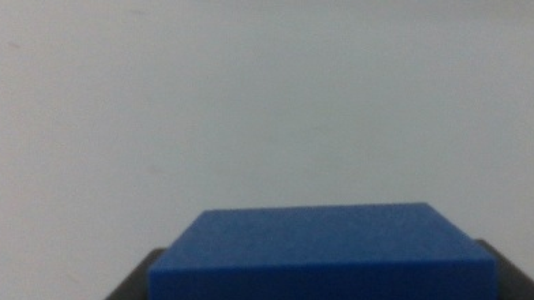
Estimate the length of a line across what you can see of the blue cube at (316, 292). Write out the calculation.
True span ≈ 5.3 cm
Endpoints: (149, 292), (496, 292)
Span in the image = 496 - 149 = 347 px
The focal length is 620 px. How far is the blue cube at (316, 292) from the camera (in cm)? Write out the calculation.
Distance = focal length · true span / span in the image = 620 · 5.3 / 347 = 9.5 cm
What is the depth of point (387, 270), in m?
0.09
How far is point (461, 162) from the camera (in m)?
0.28
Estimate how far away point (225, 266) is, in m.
0.09
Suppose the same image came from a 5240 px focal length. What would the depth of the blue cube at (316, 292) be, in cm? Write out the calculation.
Distance = focal length · true span / span in the image = 5240 · 5.3 / 347 = 80.0 cm
